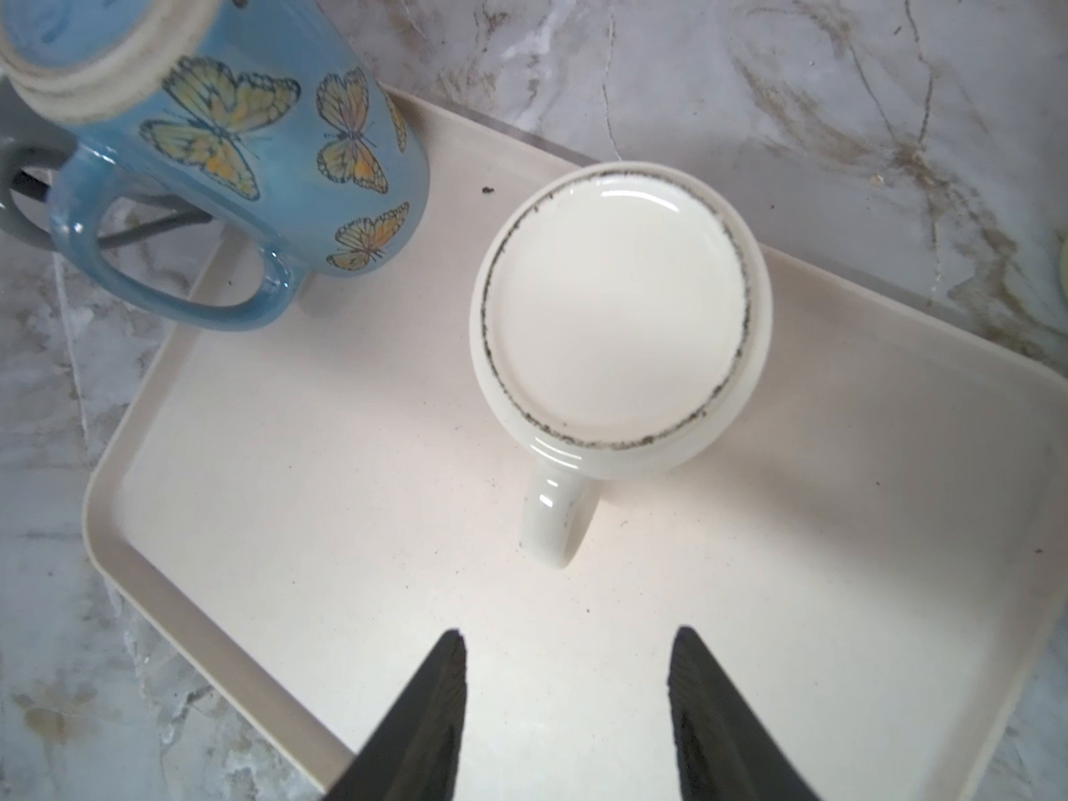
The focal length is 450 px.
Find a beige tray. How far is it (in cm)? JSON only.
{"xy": [866, 546], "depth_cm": 16.7}
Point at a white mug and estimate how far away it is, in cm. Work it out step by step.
Position in the image: (621, 296)
Edges: (500, 421), (741, 219)
Span in the image = sqrt((741 - 500)^2 + (421 - 219)^2) = 314 px
True span: about 7.9 cm
Depth = focal length * true span / span in the image = 450 * 7.9 / 314 = 11.3 cm
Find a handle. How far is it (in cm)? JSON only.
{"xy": [91, 179], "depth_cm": 14.2}
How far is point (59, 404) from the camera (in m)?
0.264
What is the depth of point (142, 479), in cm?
23.9
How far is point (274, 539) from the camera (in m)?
0.219
